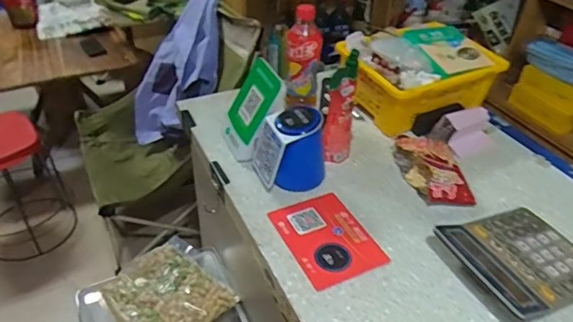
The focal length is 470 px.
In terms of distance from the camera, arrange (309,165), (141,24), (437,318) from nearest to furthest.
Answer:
(437,318), (309,165), (141,24)

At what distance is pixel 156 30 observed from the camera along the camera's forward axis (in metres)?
1.93

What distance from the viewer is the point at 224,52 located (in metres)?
1.65

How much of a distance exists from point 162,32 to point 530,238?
1674 millimetres

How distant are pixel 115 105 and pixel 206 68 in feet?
1.91

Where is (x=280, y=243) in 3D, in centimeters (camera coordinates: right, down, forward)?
(-0.9, 12.0, 67.7)

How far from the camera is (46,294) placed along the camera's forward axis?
6.029 ft

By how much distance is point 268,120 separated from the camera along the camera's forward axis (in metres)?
0.75

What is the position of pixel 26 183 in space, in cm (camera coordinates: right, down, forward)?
(-124.5, 10.5, 223.5)

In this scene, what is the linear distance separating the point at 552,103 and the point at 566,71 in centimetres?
11.5

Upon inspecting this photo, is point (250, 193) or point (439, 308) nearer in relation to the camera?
point (439, 308)

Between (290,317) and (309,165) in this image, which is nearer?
(290,317)

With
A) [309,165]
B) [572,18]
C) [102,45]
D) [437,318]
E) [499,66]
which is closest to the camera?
[437,318]

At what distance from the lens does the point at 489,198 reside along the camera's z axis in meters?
0.78

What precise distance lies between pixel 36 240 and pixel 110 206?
66.4cm

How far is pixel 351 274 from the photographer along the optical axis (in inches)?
25.19

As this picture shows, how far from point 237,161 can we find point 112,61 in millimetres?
1489

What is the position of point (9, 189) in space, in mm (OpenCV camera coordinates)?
(-1325, 137, 2237)

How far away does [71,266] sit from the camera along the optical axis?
2.01 metres

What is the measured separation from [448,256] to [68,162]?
2295mm

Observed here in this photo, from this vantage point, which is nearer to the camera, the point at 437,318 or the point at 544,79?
the point at 437,318

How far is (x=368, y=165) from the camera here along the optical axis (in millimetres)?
851

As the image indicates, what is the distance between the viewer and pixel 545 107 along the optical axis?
1.60m
